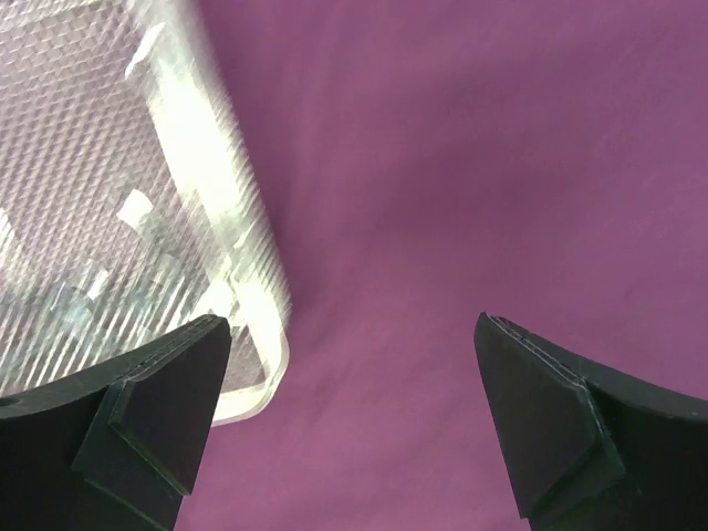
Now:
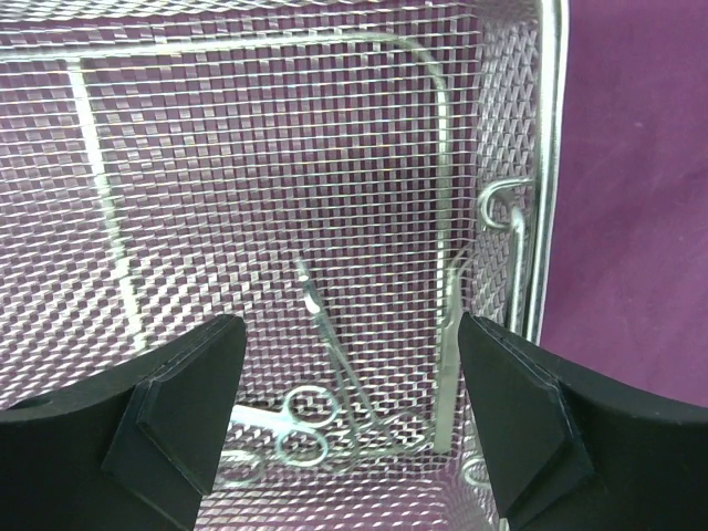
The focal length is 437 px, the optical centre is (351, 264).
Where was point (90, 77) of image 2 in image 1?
out of view
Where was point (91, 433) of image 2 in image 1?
on the gripper
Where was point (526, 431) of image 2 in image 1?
on the gripper
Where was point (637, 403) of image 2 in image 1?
on the gripper
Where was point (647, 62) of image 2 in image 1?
out of view
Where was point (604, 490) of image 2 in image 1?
on the gripper
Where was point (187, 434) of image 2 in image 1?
on the gripper
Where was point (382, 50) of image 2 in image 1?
out of view
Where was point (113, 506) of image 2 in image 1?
on the gripper
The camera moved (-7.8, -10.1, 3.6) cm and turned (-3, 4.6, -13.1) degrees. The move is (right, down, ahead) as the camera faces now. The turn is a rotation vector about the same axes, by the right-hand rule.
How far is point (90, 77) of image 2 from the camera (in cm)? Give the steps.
Match in image 1: out of view, so can't triangulate
Depth by eye: about 17.8 cm
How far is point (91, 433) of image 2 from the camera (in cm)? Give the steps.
Match in image 1: it moves with the camera, so can't triangulate
Depth by eye: about 6.3 cm
